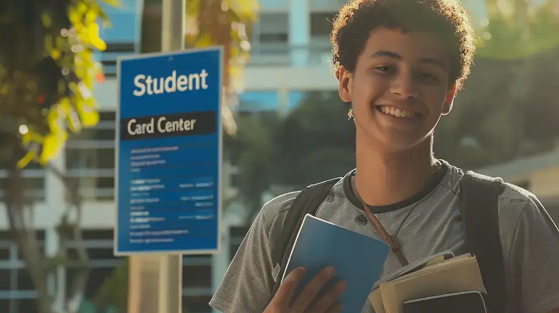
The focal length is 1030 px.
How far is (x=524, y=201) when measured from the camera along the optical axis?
6.62 ft

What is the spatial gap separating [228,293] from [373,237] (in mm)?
440

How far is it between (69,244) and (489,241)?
3655 centimetres

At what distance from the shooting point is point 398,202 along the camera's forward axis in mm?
2155

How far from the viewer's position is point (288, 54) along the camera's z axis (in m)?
38.9

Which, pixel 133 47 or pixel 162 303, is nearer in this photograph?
pixel 162 303

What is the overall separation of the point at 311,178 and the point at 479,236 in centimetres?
3171

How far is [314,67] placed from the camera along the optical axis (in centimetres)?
3859

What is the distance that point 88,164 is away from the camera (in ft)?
126

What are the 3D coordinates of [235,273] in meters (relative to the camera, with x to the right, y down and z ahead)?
(-0.10, 0.26, 2.31)

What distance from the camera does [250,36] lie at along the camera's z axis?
13.7 meters

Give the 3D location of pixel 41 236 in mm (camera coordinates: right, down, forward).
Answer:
(-9209, 3078, 39853)

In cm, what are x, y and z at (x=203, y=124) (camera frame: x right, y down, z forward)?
(-36, -15, 494)

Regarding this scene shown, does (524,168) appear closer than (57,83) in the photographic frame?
No

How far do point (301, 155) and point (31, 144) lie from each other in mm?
21900

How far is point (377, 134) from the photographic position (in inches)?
83.6

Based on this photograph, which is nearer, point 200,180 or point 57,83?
point 200,180

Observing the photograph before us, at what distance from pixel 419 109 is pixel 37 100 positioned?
864 centimetres

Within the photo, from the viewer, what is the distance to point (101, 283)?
3742 centimetres

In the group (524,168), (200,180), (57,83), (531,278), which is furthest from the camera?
(524,168)

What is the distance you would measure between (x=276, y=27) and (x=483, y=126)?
10047 millimetres

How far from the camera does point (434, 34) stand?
2134mm

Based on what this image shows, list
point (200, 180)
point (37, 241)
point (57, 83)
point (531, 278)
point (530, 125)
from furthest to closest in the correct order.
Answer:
point (37, 241)
point (530, 125)
point (57, 83)
point (200, 180)
point (531, 278)
